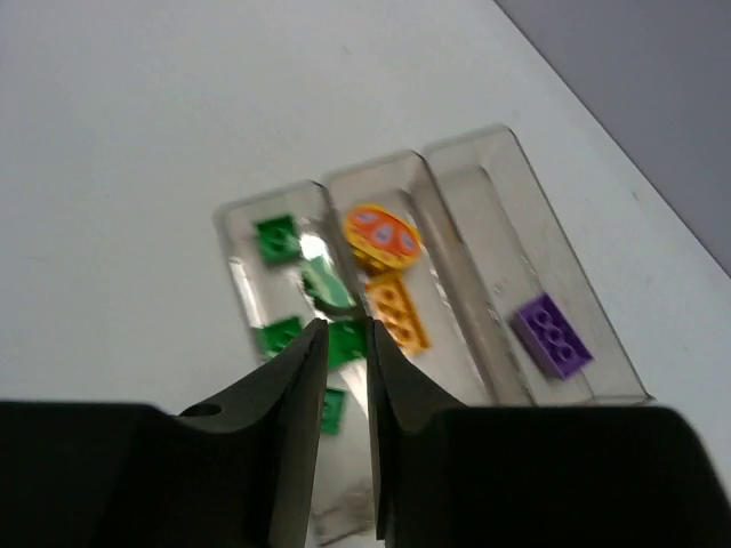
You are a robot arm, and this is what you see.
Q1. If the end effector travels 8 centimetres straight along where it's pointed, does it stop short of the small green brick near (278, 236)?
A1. Yes

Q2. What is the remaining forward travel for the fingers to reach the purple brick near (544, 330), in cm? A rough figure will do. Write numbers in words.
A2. Eleven centimetres

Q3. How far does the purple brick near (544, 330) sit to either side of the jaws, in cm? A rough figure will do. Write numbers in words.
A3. Fifteen centimetres right

